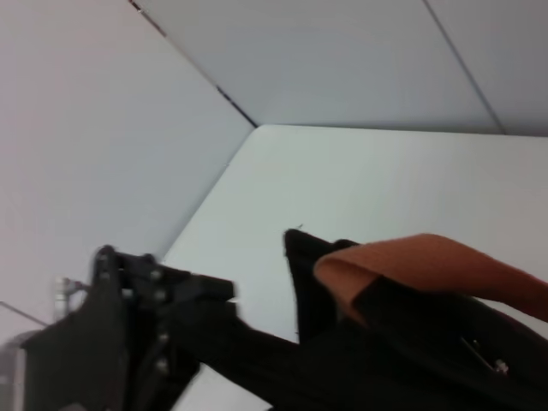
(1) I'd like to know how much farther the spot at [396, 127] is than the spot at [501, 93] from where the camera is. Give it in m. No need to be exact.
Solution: 0.14 m
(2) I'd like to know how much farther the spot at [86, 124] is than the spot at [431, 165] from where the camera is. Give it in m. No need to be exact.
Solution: 0.17 m
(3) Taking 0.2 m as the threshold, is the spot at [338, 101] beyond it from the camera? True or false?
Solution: True
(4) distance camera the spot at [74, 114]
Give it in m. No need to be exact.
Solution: 0.67 m
